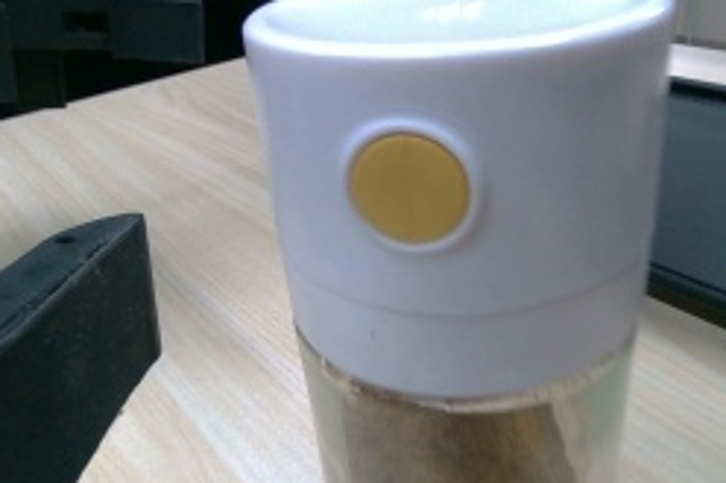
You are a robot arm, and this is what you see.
[request] the move from the white cap at (463, 80) to the yellow button at (408, 174) in camera left/right, up/down, forward/back? (Unit: cm)
[reply] left by 0.7, then down by 1.1, then forward by 0.6
[request] Looking at the gripper camera image, is the yellow button at (408, 174) narrower than 3 centimeters?
[reply] Yes
